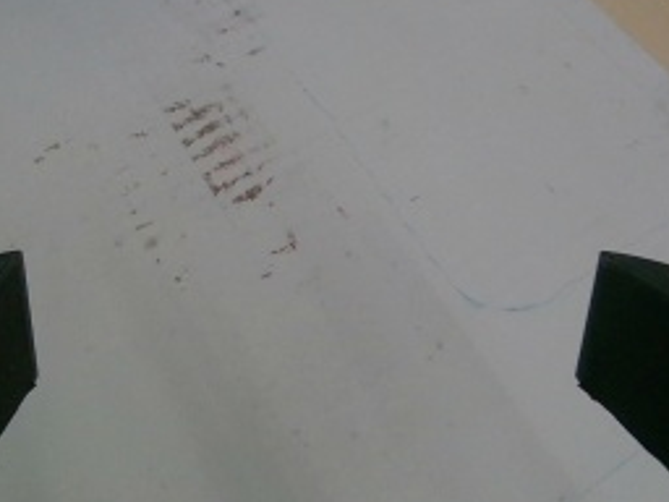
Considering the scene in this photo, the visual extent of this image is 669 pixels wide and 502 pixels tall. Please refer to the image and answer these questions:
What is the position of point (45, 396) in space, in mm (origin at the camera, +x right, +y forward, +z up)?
(-123, 226, -62)

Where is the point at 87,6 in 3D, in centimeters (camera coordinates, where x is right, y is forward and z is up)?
(-14.6, 31.5, 14.6)

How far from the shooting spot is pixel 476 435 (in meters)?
0.257

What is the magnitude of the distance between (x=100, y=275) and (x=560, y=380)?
0.216 meters

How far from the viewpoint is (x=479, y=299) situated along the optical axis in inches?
11.19

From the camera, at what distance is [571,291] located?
0.969ft

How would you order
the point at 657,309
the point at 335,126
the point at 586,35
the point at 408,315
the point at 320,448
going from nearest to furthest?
the point at 657,309, the point at 320,448, the point at 408,315, the point at 335,126, the point at 586,35

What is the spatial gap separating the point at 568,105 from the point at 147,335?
268mm

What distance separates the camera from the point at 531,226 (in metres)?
0.307

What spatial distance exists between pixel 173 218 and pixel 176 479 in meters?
0.119

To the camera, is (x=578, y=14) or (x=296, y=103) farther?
(x=578, y=14)

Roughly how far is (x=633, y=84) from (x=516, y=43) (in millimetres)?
72

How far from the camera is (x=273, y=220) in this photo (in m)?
0.280

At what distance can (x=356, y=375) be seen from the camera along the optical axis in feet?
0.844

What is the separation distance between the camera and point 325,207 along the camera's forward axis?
0.289m

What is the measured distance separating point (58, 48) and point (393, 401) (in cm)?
25.9

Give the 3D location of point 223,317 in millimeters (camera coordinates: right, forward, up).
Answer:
(-51, 256, -30)

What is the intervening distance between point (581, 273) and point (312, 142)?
0.490 feet

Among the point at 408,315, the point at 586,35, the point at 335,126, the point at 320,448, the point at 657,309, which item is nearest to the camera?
the point at 657,309

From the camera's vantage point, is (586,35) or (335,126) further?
(586,35)

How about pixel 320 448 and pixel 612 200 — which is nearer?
pixel 320 448

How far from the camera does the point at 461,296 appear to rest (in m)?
0.283

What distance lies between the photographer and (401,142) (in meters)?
0.314
